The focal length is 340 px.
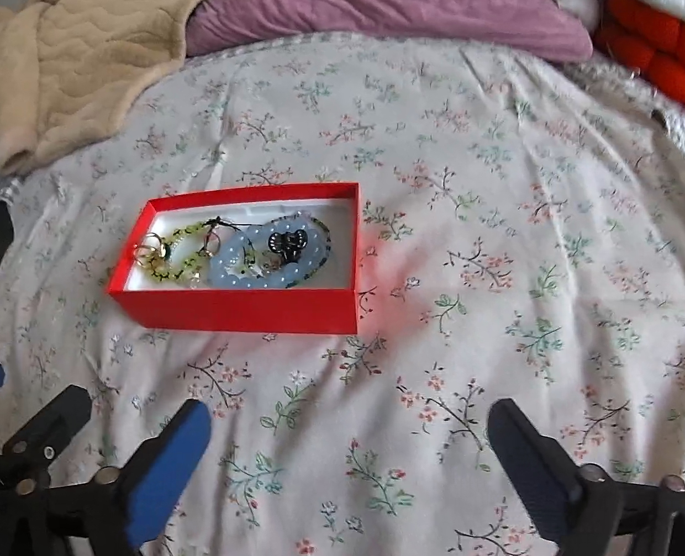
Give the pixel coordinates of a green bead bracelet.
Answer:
(179, 259)

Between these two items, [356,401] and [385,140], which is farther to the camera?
[385,140]

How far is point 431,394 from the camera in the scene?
0.197 metres

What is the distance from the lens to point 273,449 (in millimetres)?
194

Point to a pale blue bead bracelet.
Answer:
(251, 270)

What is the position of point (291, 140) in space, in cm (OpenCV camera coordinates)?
(-5.7, -15.4, 35.6)

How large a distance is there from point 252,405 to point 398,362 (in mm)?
101

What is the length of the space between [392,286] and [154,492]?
0.690 ft

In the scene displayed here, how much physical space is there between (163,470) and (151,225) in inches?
9.38

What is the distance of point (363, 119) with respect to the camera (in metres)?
0.355

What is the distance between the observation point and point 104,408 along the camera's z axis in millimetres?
207

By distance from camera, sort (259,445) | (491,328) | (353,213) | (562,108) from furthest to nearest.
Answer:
(562,108) → (353,213) → (491,328) → (259,445)

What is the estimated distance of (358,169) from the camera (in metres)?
0.317

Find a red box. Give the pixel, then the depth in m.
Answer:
[240,309], 0.212 m

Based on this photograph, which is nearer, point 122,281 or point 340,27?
point 122,281

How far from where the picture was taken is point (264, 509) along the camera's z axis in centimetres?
17.0

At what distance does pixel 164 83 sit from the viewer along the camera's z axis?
440 millimetres

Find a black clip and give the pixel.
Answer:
(284,242)

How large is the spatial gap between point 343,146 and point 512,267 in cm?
20.9

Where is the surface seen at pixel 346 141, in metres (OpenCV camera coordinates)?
(0.003, -0.147, 0.345)

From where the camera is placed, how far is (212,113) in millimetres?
375
